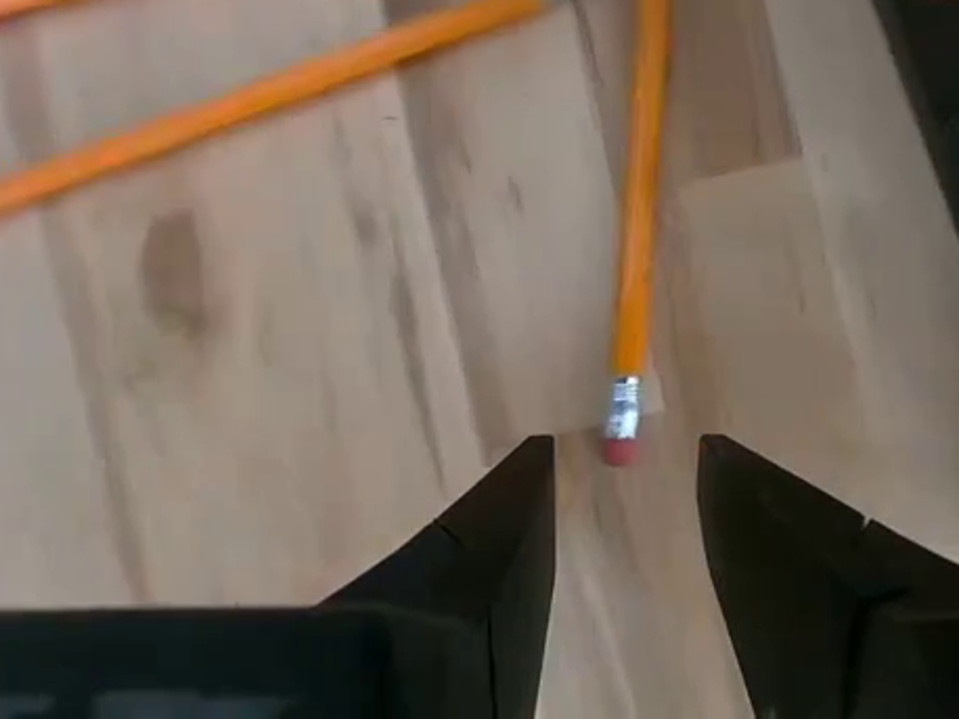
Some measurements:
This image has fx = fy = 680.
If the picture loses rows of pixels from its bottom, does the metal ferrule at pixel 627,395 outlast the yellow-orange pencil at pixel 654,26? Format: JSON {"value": "no"}
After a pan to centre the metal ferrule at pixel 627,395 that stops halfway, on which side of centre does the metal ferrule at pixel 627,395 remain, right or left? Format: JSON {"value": "right"}
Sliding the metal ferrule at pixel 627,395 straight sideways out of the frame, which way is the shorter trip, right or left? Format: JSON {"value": "right"}
